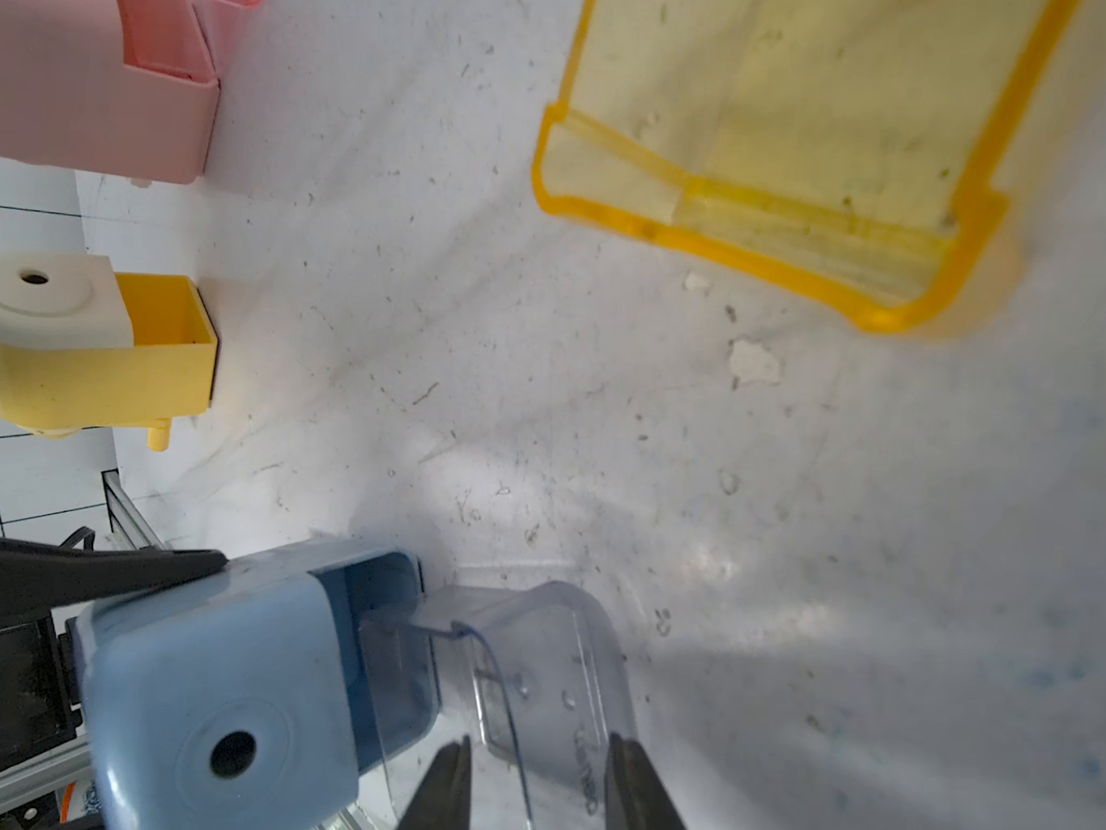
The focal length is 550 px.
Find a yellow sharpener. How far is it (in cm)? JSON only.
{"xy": [88, 344], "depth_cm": 22.2}
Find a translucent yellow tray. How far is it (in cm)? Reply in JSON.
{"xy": [784, 125], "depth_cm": 7.7}
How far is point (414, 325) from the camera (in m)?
0.15
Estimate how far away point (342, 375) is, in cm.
18.1
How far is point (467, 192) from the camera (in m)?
0.12
